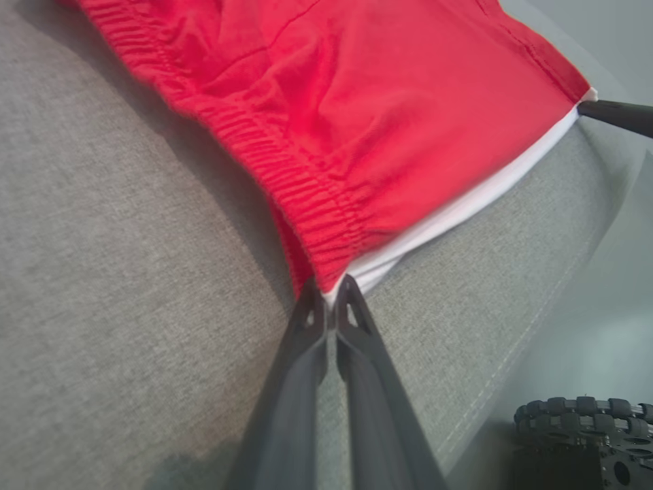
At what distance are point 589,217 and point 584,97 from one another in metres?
0.104

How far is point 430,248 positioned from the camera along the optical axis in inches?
5.93

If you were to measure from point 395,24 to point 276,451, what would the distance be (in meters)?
0.231

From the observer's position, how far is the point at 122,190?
0.107 m

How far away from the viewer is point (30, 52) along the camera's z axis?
12.1 cm

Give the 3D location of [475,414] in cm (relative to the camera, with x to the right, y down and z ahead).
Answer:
(6.2, 7.1, 13.3)

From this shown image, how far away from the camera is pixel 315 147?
5.29 inches

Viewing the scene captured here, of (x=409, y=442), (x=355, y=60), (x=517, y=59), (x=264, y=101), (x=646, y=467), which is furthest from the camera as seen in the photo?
(x=646, y=467)

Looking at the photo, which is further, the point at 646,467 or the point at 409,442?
the point at 646,467

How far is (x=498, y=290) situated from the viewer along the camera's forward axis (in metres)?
0.161

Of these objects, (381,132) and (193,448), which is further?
(381,132)

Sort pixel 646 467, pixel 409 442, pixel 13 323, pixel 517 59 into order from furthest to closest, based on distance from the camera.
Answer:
1. pixel 646 467
2. pixel 517 59
3. pixel 13 323
4. pixel 409 442

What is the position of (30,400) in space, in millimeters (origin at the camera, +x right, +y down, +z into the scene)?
(-71, 37, 77)

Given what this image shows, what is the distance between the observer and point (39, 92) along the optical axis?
0.114 meters

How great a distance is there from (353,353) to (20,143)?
118mm

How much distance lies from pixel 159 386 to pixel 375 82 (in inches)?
6.35

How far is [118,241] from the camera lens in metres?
0.100

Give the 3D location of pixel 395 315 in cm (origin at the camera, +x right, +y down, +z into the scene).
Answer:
(2.7, 2.8, 12.9)

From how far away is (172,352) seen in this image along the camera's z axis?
93mm

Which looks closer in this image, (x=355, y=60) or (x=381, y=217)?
(x=381, y=217)

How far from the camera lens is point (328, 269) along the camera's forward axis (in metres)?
0.102

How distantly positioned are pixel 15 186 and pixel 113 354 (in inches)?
2.28

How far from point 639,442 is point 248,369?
47.3 centimetres
